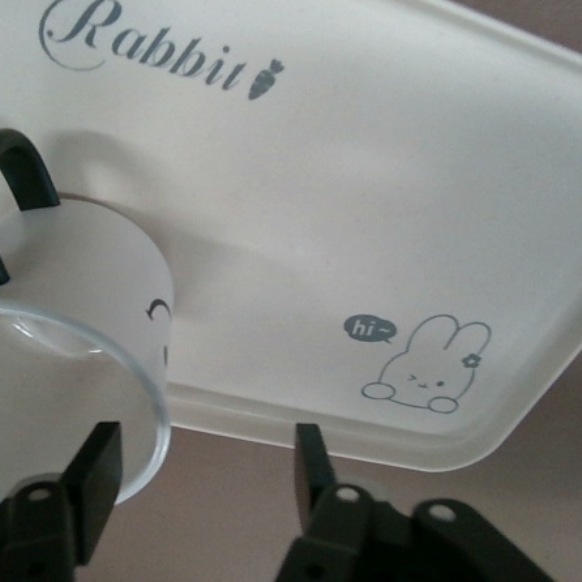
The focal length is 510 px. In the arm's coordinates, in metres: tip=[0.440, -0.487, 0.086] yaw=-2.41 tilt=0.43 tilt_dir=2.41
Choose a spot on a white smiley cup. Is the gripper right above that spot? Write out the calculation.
White smiley cup: at (38, 346)
Going straight down, the gripper lands at: (205, 312)
Offset right in the image ≈ -0.078 m
Offset up in the image ≈ -0.008 m
Image right, in the arm's axes = (cos(yaw), sin(yaw)) = (cos(-2.41), sin(-2.41)) = (-0.744, -0.668)
Image up, in the arm's axes = (-sin(yaw), cos(yaw)) = (0.668, -0.744)
Move = offset right · image right + offset up · image up = -0.078 · (-0.744, -0.668) + (-0.008) · (0.668, -0.744) = (0.053, 0.058) m
New position = tip + move = (0.440, -0.487) + (0.053, 0.058) = (0.493, -0.429) m
Length of the move = √(0.053² + 0.058²) = 0.079 m
Lined up (within 0.02 m)? 0.079 ≥ 0.02, so no
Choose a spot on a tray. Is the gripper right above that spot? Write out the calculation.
Tray: at (388, 189)
Going straight down, the gripper lands at: (205, 312)
Offset right in the image ≈ 0.081 m
Offset up in the image ≈ 0.059 m
Image right, in the arm's axes = (cos(yaw), sin(yaw)) = (cos(-2.41), sin(-2.41)) = (-0.744, -0.668)
Image up, in the arm's axes = (-sin(yaw), cos(yaw)) = (0.668, -0.744)
Move = offset right · image right + offset up · image up = 0.081 · (-0.744, -0.668) + 0.059 · (0.668, -0.744) = (-0.021, -0.098) m
New position = tip + move = (0.440, -0.487) + (-0.021, -0.098) = (0.419, -0.585) m
Length of the move = √((-0.021)² + (-0.098)²) = 0.100 m
Lined up (within 0.02 m)? 0.100 ≥ 0.02, so no
